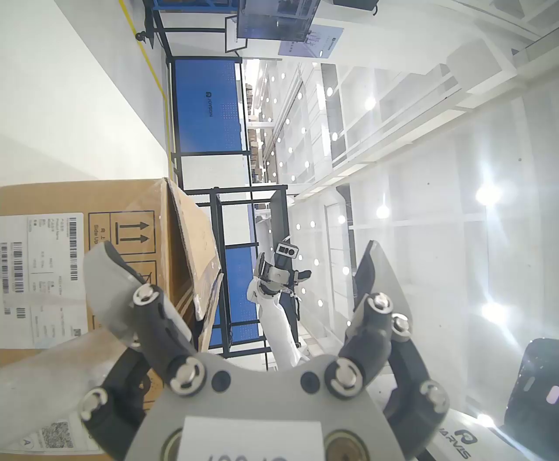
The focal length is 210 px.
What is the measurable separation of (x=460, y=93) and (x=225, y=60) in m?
3.890

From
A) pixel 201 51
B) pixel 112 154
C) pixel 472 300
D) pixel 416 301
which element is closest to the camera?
pixel 112 154

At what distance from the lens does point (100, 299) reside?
2.95 inches

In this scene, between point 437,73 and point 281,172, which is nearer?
point 437,73

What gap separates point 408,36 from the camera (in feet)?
9.440

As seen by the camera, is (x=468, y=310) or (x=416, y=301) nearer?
(x=468, y=310)

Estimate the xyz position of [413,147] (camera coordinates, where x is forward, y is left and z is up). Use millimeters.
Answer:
(4188, -3033, 1798)

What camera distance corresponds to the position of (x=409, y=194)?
4320 mm

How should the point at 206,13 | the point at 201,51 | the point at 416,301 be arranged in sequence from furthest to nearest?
the point at 416,301 → the point at 201,51 → the point at 206,13

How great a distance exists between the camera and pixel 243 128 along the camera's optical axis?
3.012m

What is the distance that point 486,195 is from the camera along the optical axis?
3151 mm

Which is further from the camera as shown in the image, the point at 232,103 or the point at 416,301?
the point at 416,301

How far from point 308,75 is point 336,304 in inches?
225.00

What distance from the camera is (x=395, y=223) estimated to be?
15.097ft

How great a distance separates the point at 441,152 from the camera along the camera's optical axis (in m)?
3.757

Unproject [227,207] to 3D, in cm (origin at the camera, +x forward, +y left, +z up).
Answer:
(306.4, 58.7, 38.8)

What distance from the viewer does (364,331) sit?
70 mm

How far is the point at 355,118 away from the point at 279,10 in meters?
3.264

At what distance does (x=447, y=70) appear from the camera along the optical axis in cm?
343.0

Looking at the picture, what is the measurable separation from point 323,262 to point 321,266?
18.1 cm

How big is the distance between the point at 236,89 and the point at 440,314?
17.466ft

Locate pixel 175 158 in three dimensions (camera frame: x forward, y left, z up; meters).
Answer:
(2.874, 1.276, 1.056)

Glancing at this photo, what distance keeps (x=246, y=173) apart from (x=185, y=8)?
1981mm
